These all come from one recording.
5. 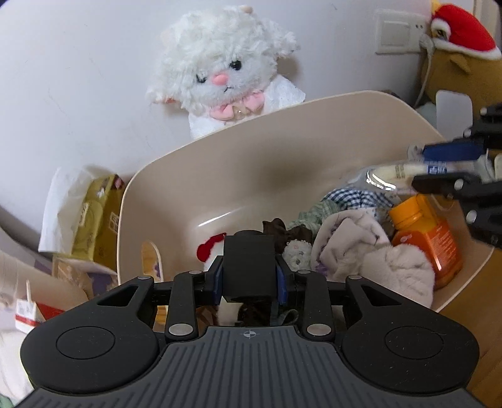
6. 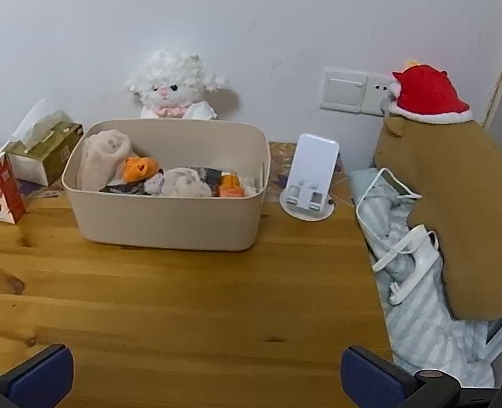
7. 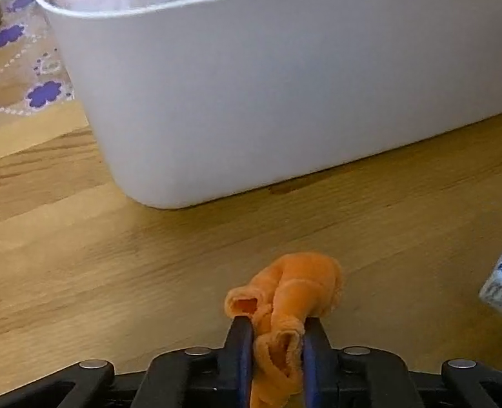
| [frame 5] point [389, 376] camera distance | 0.038 m |
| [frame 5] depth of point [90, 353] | 0.042 m |
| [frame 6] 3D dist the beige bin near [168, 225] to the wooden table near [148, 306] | 0.114 m |
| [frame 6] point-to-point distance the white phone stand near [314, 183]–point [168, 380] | 0.365 m |
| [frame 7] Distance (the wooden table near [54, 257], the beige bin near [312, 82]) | 0.146 m |
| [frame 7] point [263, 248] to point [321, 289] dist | 0.083 m |
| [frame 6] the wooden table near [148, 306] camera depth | 0.538 m |
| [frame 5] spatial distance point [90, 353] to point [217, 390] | 0.036 m |
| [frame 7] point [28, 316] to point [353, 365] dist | 0.163 m |
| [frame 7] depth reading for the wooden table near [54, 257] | 0.222 m |
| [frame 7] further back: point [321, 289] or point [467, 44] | Point [467, 44] |
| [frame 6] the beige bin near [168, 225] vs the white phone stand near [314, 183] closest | The beige bin |
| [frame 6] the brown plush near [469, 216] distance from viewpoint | 0.619 m |
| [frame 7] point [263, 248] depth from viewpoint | 0.224 m |
